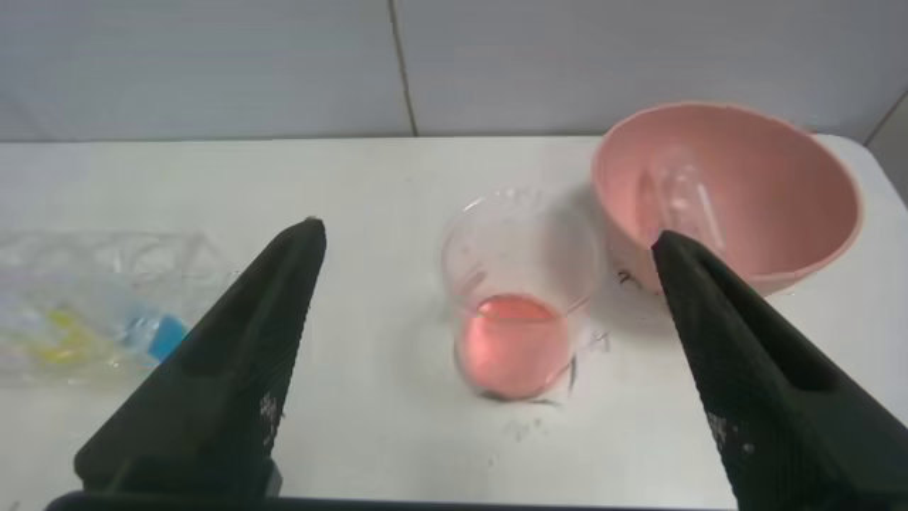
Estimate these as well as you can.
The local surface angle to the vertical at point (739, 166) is 29 deg.
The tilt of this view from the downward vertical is 37 deg.
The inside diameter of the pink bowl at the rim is 14.0 centimeters.
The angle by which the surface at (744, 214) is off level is 39 deg.
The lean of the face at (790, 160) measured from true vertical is 19 deg.
